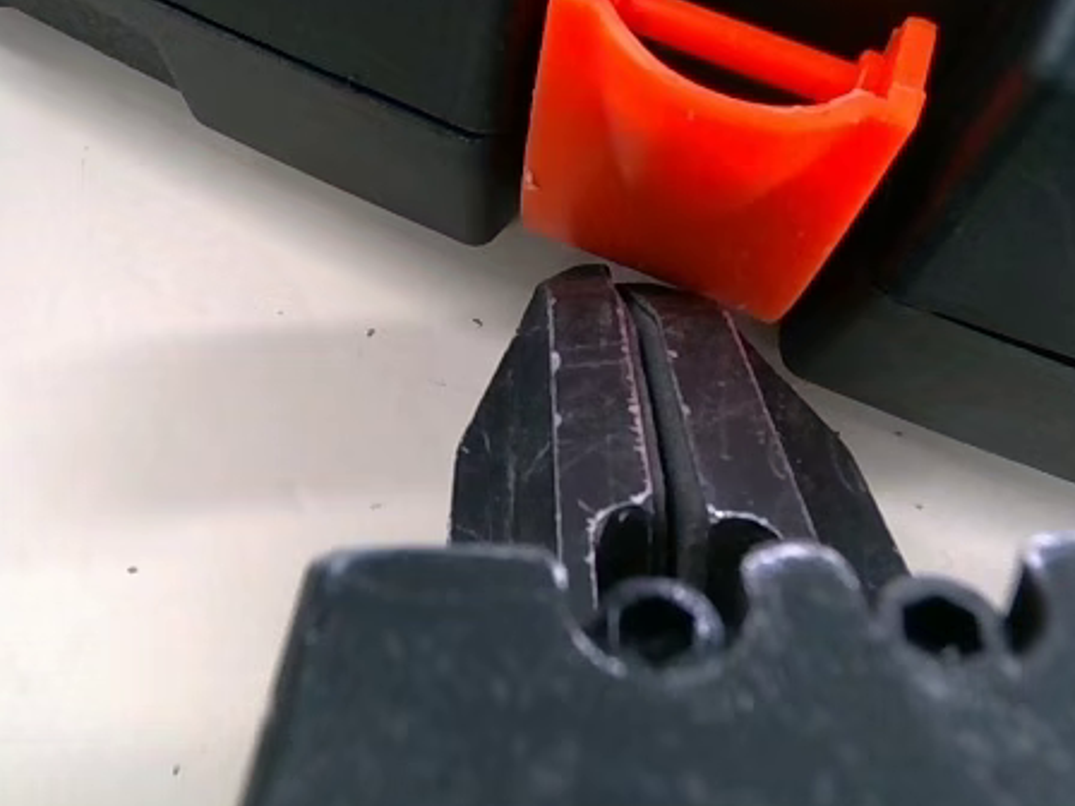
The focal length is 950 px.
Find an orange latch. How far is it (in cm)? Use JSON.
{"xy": [718, 161], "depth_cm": 6.8}
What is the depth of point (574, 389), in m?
0.067
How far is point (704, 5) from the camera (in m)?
0.073
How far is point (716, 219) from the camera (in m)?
0.074
